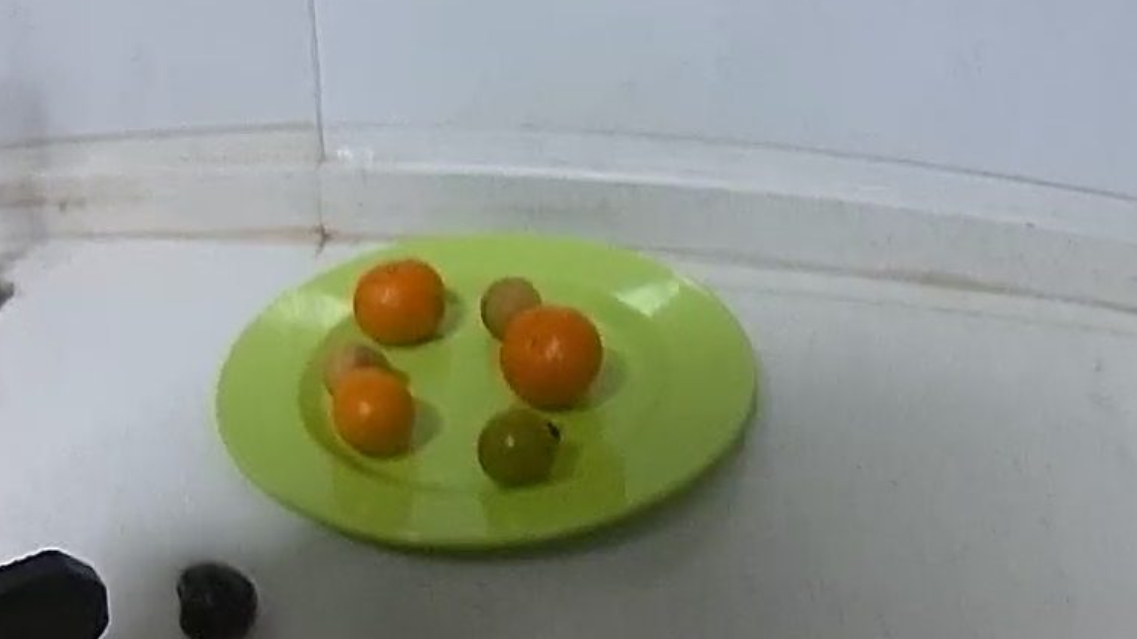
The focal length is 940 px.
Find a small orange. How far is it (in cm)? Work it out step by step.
Pixel: (548, 349)
Edges: (501, 356), (601, 356)
Apparent size = 601 - 501 = 100 px
Physical size: about 3.9 cm
Depth = focal length * physical size / apparent size = 940 * 3.9 / 100 = 36.7 cm
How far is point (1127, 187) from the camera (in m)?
0.462
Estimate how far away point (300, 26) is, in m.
0.435
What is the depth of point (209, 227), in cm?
49.3
